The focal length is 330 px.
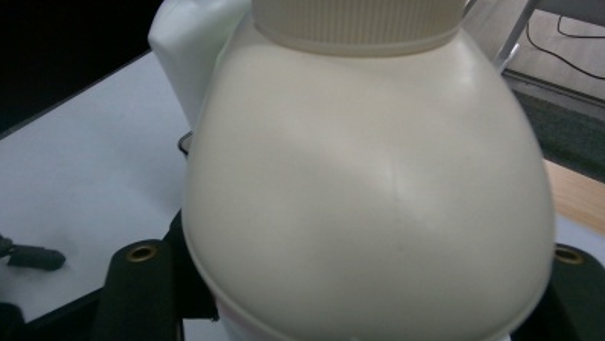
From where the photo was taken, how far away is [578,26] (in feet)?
5.54

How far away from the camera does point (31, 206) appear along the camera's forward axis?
0.36 meters

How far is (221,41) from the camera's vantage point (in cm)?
21.6

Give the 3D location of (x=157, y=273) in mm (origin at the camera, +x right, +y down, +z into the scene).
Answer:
(-31, 22, 70)

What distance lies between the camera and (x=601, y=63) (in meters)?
1.52

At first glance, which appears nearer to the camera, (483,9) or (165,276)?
(165,276)

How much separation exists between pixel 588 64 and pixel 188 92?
1.94m

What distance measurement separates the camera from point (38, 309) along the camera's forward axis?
0.962 feet

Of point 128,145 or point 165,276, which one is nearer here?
point 165,276

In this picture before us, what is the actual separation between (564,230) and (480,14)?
5.976 ft

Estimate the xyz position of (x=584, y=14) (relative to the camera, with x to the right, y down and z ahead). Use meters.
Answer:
(1.060, -0.588, 1.248)

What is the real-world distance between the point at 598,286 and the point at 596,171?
4.829 ft

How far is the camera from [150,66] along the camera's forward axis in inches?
19.90

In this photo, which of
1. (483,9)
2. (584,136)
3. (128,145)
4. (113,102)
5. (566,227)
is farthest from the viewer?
(483,9)

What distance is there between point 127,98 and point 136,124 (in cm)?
6.0

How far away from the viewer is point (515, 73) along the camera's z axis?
147.0 centimetres

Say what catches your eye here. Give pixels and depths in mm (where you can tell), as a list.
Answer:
- cream pump bottle (366,186)
- blue-capped bottle (183,40): 203 mm

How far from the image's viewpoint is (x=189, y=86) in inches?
9.06
